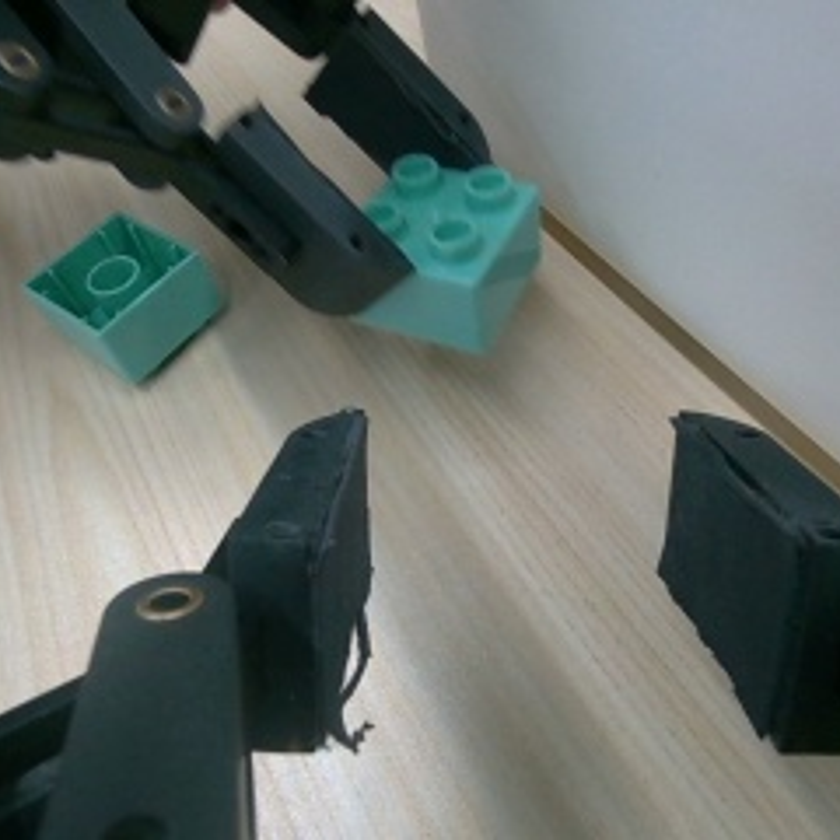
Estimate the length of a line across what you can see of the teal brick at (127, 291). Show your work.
Physical size ≈ 3.7 cm
Opposite edges: (78, 242), (179, 344)
Size in pixels = √((179 − 78)² + (344 − 242)²) = 144 px
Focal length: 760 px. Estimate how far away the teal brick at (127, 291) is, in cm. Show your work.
Distance from the camera = focal length × physical size ÷ size in pixels = 760 × 3.7 ÷ 144 = 19.5 cm
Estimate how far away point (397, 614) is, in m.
0.149
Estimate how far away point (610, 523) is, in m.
0.156
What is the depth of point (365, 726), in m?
0.137
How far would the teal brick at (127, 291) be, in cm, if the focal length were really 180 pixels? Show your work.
Distance from the camera = focal length × physical size ÷ size in pixels = 180 × 3.7 ÷ 144 = 4.6 cm
